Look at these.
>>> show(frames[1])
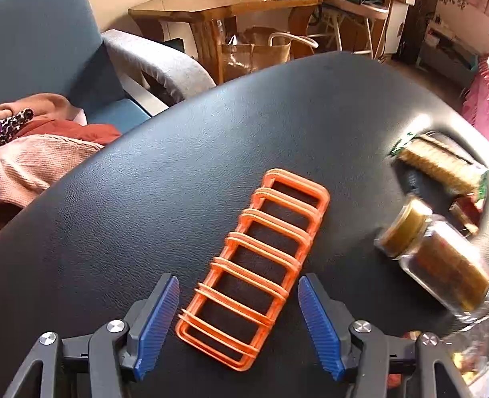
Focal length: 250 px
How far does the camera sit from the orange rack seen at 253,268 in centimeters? 16.1 centimeters
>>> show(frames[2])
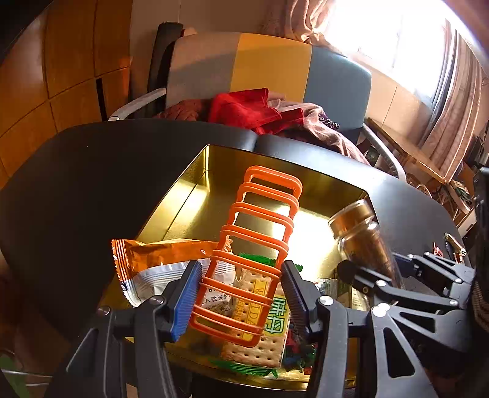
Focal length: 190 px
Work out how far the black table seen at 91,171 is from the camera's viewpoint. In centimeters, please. 30.5 centimeters
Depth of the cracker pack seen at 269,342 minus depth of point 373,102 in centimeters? -80.1 centimeters
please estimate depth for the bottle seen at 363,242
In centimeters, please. 12.5 centimeters
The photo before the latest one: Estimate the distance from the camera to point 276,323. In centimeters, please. 14.0 centimeters
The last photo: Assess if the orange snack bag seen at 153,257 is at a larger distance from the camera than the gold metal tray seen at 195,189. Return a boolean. False
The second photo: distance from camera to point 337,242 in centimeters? 14.4 centimeters
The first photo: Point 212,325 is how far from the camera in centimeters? 14.0 centimeters
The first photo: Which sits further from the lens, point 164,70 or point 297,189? Point 164,70
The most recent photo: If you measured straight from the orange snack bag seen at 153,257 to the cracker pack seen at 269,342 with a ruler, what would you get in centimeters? 10.9 centimeters
